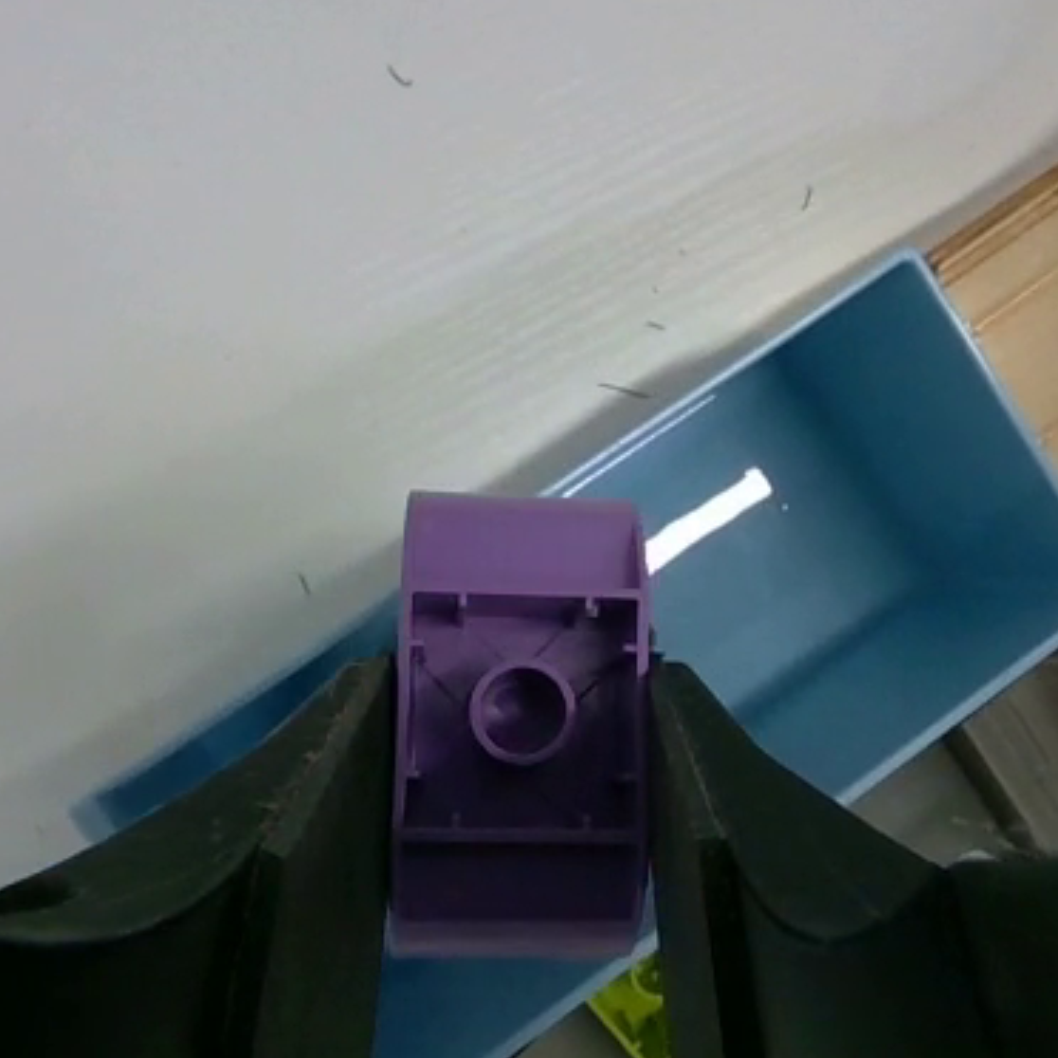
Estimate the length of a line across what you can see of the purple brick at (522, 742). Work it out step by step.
Real span ≈ 5.6 cm
Edges: (517, 954), (529, 502)
Apparent span = √((529 - 517)² + (954 - 502)²) = 452 px
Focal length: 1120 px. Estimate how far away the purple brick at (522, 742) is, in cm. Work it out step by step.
Depth = focal length × real span / apparent span = 1120 × 5.6 / 452 = 13.9 cm
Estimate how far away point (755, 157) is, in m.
0.264
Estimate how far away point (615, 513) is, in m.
0.148
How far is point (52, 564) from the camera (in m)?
0.237
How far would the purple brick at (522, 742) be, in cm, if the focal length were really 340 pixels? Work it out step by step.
Depth = focal length × real span / apparent span = 340 × 5.6 / 452 = 4.2 cm
